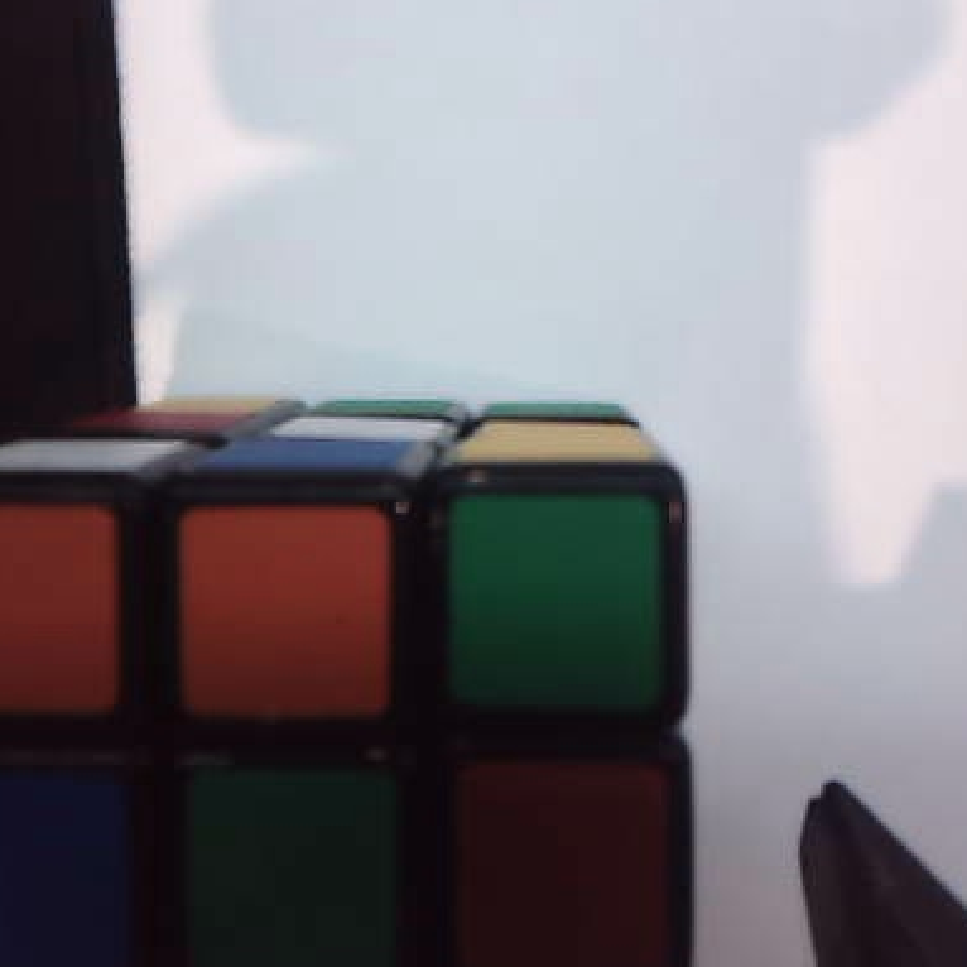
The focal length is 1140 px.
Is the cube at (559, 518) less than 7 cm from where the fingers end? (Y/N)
Y.

